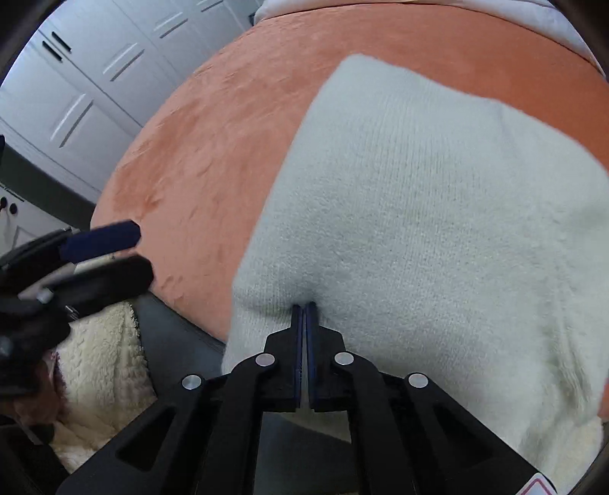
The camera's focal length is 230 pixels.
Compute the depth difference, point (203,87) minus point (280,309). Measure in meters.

~0.230 meters

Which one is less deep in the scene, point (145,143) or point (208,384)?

Point (208,384)

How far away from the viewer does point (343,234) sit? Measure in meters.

~0.122 meters

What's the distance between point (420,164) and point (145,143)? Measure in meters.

~0.474 meters

